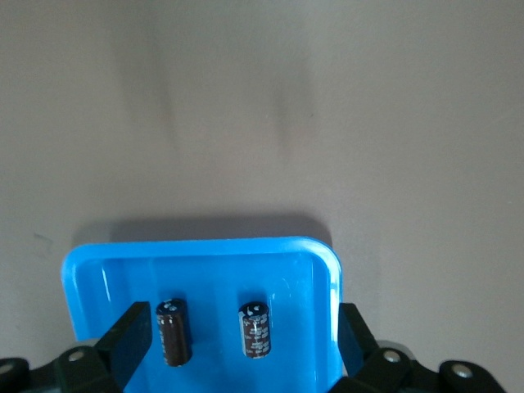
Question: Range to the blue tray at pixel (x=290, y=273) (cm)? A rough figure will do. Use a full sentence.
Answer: From the viewpoint of this photo, the blue tray at pixel (x=290, y=273) is 32 centimeters away.

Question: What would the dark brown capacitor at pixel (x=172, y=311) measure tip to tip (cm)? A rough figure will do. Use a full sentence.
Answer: The estimate for the length of the dark brown capacitor at pixel (x=172, y=311) is 7 centimeters.

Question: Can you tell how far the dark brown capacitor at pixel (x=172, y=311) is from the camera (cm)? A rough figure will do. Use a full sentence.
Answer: The camera sees the dark brown capacitor at pixel (x=172, y=311) at a depth of 31 centimeters.

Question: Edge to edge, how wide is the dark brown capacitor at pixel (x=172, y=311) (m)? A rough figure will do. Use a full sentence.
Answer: The dark brown capacitor at pixel (x=172, y=311) is approximately 0.03 meters in width.

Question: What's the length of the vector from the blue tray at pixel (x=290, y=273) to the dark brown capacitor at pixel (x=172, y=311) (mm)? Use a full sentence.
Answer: Going straight from the blue tray at pixel (x=290, y=273) to the dark brown capacitor at pixel (x=172, y=311) covers 122 millimeters.

